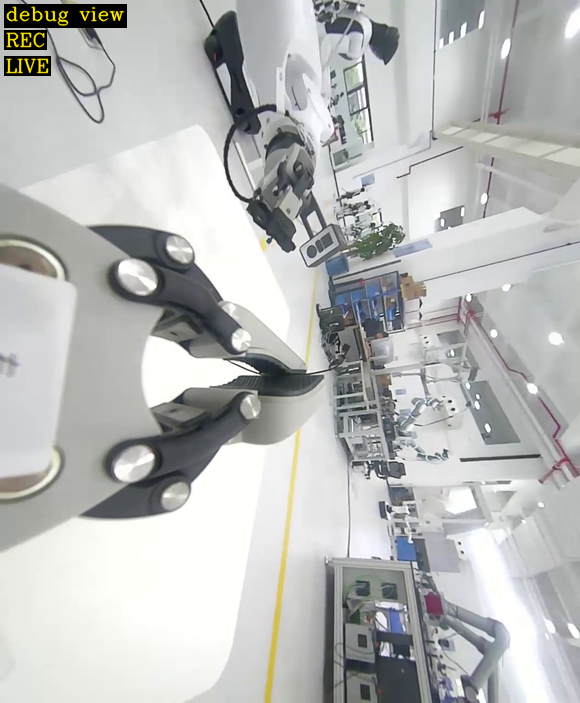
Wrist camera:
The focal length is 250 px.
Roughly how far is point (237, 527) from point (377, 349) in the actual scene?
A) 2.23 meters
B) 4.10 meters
B
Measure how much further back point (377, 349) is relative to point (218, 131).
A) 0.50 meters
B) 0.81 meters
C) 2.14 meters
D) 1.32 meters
C
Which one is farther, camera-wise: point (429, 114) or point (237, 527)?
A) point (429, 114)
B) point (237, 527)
A
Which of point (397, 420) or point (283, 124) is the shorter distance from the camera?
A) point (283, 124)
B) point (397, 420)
A
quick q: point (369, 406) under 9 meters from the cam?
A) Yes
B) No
A
